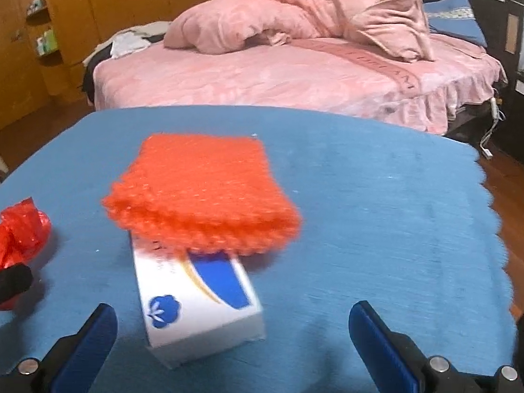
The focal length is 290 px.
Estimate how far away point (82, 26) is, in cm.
201.6
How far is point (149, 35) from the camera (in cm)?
132.0
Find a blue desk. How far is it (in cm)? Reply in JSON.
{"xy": [374, 207], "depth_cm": 20.1}
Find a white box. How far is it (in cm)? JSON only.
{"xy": [200, 306], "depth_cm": 12.9}
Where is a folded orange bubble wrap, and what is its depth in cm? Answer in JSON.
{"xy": [200, 197], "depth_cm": 14.1}
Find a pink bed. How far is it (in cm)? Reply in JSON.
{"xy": [280, 75], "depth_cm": 59.4}
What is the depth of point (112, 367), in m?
0.14
